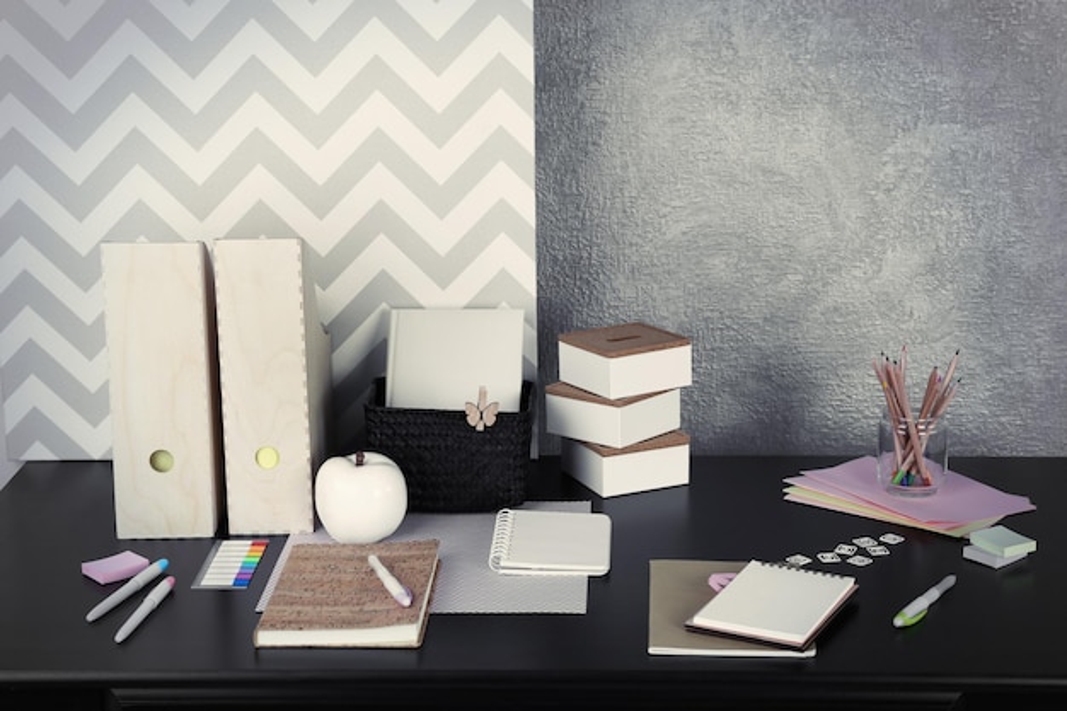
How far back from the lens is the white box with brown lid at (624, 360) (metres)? ~2.22 metres
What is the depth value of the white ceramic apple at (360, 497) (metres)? ~2.06 metres
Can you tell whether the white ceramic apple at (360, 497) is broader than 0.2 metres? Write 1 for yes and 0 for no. 0
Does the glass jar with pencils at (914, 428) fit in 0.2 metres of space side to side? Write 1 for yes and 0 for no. 1
